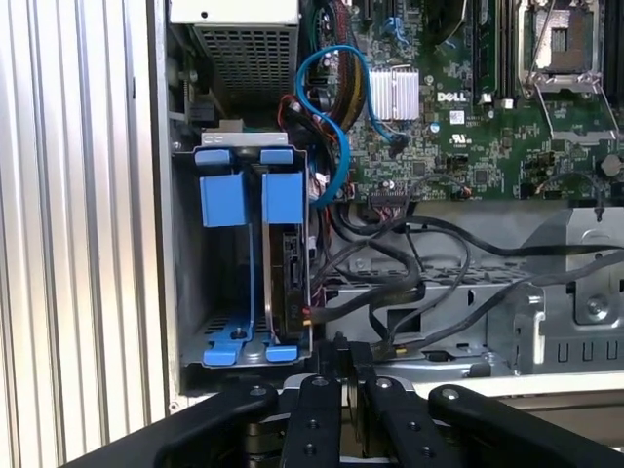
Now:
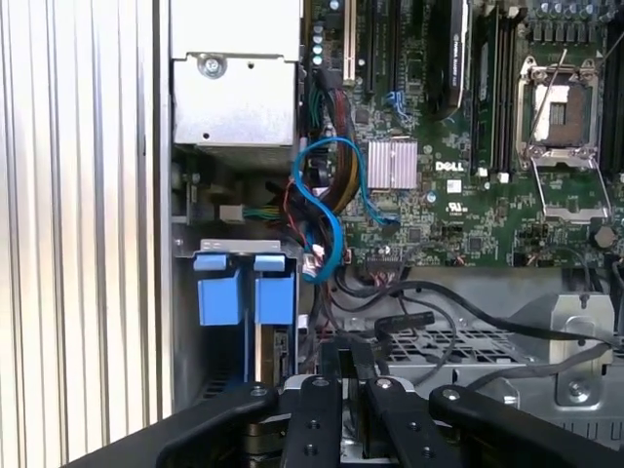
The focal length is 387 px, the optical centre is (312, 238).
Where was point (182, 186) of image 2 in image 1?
[179, 84]
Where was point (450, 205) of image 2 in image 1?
[454, 136]
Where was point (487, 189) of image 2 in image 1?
[490, 118]
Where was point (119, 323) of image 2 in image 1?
[113, 275]
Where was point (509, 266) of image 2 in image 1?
[516, 199]
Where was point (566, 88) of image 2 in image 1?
[567, 13]
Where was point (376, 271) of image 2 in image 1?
[381, 206]
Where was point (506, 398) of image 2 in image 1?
[531, 298]
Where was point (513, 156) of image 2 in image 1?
[516, 84]
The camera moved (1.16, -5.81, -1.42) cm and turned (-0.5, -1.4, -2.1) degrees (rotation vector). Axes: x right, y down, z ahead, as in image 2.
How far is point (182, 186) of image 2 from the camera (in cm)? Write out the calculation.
In image 1: (179, 84)
Lens distortion: small
Corrected for the turn = (179, 84) rotated by (0.5, 1.4, 2.1) degrees = (195, 77)
Parallax in y = 77 - 186 = -109 px
Pixels from centre = 77 - 238 = -161 px
Depth = (focal length * move down - pixels from centre * move ahead) / parallax = (387 * (-5.81) - (-161) * (-1.42)) / (-109) = (-2248.47 - 228.62) / (-109) = -2477.09 / (-109) = 22.7 cm
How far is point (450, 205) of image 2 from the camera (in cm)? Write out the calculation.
In image 1: (454, 136)
Lens distortion: small
Corrected for the turn = (454, 136) rotated by (0.5, 1.4, 2.1) degrees = (469, 137)
Parallax in y = 137 - 205 = -68 px
Pixels from centre = 137 - 238 = -101 px
Depth = (focal length * move down - pixels from centre * move ahead) / parallax = (387 * (-5.81) - (-101) * (-1.42)) / (-68) = (-2248.47 - 143.42) / (-68) = -2391.89 / (-68) = 35.2 cm
